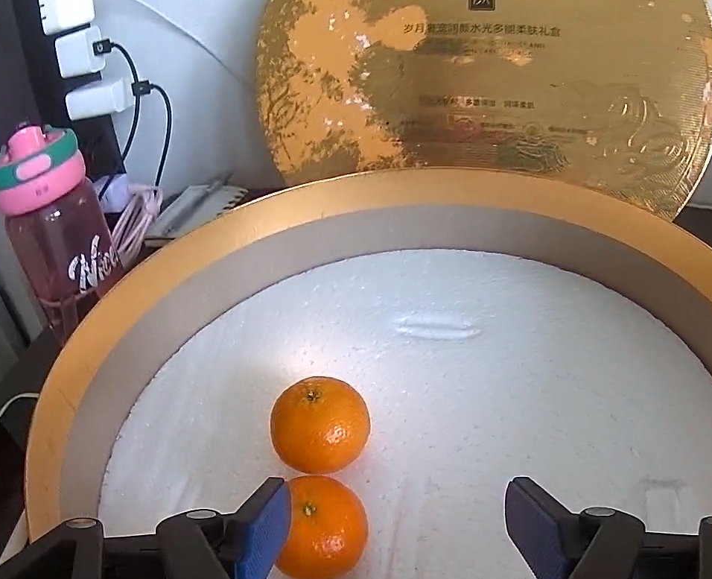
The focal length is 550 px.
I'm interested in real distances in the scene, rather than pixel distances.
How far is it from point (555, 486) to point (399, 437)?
8.2 cm

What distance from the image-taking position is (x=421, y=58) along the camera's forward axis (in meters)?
0.382

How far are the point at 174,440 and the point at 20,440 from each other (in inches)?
4.97

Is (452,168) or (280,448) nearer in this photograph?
(280,448)

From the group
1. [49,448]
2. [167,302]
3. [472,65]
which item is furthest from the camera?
[472,65]

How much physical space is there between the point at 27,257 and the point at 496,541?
341 mm

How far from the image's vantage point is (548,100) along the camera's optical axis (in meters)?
0.362

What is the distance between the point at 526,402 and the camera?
0.907 feet

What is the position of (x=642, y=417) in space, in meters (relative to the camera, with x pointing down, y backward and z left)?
(0.064, -0.255, -0.149)

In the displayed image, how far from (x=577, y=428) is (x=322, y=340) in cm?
16.0

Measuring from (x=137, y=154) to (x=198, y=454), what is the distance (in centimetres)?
43.9

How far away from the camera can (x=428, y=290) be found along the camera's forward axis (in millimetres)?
368

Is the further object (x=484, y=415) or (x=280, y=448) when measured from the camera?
(x=484, y=415)

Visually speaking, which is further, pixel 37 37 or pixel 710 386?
pixel 37 37

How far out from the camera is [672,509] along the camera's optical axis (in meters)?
0.208

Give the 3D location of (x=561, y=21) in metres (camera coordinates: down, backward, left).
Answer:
(-0.196, -0.344, -0.141)

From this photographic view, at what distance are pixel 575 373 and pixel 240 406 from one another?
0.189 metres

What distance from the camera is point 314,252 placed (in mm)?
398

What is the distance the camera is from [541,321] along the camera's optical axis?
326 mm

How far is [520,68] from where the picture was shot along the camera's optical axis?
1.187 ft

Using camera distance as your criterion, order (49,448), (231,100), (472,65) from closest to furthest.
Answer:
(49,448) → (472,65) → (231,100)

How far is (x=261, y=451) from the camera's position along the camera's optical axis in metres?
0.273

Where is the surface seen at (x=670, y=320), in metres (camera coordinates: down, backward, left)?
(0.015, -0.303, -0.194)
